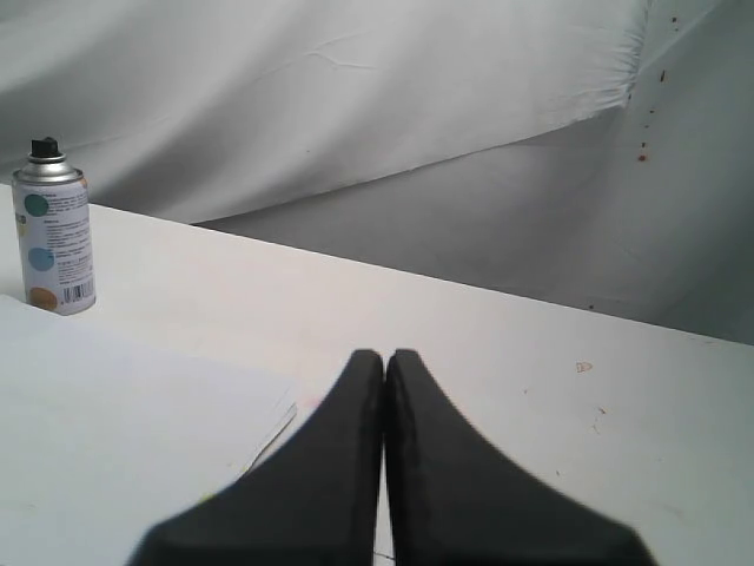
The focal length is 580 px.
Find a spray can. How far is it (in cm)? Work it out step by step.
Pixel: (52, 230)
Edges: (43, 138), (65, 314)
Size in pixels = √((65 - 43)² + (314 - 138)²) = 177 px
Actual size ≈ 17.2 cm
Depth = focal length × actual size / size in pixels = 580 × 17.2 / 177 = 56.4 cm
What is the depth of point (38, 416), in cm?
44.3
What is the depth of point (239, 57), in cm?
93.9
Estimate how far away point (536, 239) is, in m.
0.947
